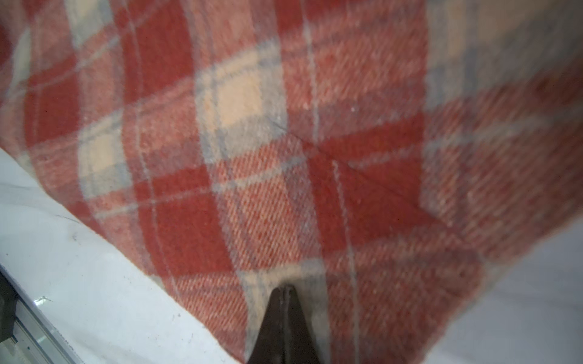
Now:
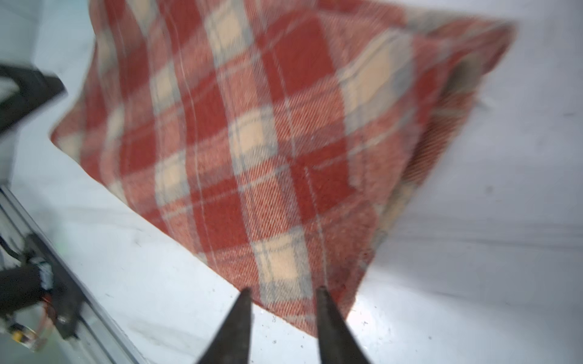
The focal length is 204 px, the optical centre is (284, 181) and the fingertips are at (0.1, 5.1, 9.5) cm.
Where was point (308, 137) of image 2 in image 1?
[347, 108]
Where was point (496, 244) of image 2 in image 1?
out of view
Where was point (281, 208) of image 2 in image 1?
[290, 227]
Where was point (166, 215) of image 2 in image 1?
[98, 214]
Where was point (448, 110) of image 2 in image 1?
out of view
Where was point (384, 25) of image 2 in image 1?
out of view
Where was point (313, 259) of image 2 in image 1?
[337, 316]
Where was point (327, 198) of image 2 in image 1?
[371, 222]
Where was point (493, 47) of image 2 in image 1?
out of view
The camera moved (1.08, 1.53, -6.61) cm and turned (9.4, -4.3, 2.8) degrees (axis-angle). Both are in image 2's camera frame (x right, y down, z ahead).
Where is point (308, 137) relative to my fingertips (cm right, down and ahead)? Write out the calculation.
In image 1: (347, 108)
Lens distortion: small
Without the rotation = (347, 108) rotated by (-9.4, 4.3, -2.8) degrees = (358, 139)
Disparity in x = 358 - 308 = 50 px
Pixels from centre = 358 - 284 = 74 px
Depth = (focal length × move right - pixels from centre × move ahead) / disparity = (204 × 1.08 - 74 × (-6.61)) / 50 = (220.32 - (-489.14)) / 50 = 709.46 / 50 = 14.2 cm
Right of the camera ≈ 1.7 cm
Down from the camera ≈ -2.9 cm
From the fingertips = (right, down, depth) - fingertips = (1.7, -2.9, 14.2) - (0.1, 5.1, 9.5) = (1.6, -8.0, 4.7) cm
Is that point where the fingertips would close? no
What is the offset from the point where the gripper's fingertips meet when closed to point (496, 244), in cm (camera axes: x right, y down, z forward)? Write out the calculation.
In image 1: out of view, so can't triangulate
Estimated depth ≈ 11.8 cm
Right of the camera ≈ 12.4 cm
Down from the camera ≈ 3.4 cm
From the fingertips = (right, down, depth) - fingertips = (12.4, 3.4, 11.8) - (0.1, 5.1, 9.5) = (12.3, -1.7, 2.3) cm
Is that point where the fingertips would close? no
